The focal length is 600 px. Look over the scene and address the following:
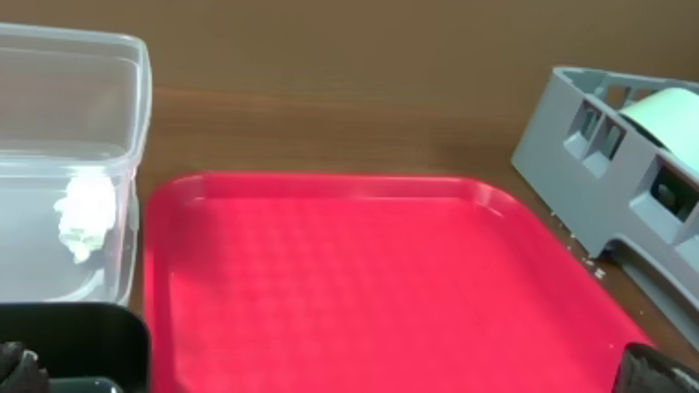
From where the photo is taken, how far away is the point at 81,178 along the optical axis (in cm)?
35.6

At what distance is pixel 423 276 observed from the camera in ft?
1.349

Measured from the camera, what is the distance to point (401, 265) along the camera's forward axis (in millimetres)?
416

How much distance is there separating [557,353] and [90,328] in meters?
0.270

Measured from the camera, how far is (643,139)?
43.3 centimetres

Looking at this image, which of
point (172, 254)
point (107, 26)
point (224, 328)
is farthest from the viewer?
point (107, 26)

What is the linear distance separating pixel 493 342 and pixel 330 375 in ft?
0.358

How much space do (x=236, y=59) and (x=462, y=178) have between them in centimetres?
24.6

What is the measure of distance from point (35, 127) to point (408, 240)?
0.284 metres

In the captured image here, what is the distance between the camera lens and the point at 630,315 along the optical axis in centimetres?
42.5

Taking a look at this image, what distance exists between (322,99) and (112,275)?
34.2 cm

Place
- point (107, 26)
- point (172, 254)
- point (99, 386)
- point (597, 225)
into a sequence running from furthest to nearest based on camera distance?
1. point (107, 26)
2. point (597, 225)
3. point (172, 254)
4. point (99, 386)

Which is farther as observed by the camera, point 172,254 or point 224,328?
point 172,254

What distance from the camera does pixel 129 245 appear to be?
1.183ft

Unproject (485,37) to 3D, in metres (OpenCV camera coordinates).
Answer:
(0.145, -0.170, 0.630)

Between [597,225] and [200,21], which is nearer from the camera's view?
[597,225]

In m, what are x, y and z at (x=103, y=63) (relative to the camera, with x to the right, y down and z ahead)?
(-0.169, -0.092, 0.397)

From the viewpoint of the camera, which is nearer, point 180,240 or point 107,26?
point 180,240

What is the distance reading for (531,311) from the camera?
40.4cm

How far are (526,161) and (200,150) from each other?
299 mm

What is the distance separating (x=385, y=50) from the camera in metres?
0.609

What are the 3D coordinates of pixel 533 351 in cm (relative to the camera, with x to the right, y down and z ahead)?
(11.2, 9.5, 37.2)

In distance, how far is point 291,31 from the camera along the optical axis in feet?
1.881
